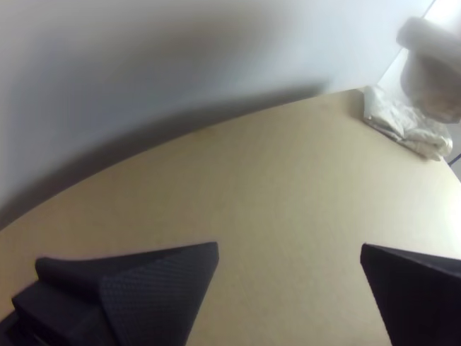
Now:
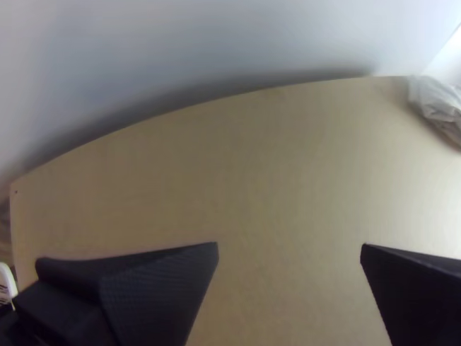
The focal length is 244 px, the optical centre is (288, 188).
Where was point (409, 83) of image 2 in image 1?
[363, 96]
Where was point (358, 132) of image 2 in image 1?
[303, 165]
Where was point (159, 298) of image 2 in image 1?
on the gripper
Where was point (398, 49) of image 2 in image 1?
[351, 58]
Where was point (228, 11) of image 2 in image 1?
[148, 51]
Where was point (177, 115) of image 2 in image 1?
[110, 173]
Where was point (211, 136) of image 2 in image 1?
[142, 194]
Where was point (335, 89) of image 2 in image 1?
[276, 118]
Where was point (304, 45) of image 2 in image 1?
[241, 72]
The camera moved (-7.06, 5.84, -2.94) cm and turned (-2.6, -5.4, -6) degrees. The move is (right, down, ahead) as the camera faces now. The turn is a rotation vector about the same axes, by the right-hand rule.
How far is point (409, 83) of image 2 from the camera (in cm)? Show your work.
Same point in image 1: (363, 96)
Lens distortion: too large to triangulate
Depth by eye ≈ 64.9 cm
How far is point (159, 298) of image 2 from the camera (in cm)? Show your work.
Same point in image 1: it moves with the camera, so can't triangulate
Depth by eye ≈ 6.0 cm
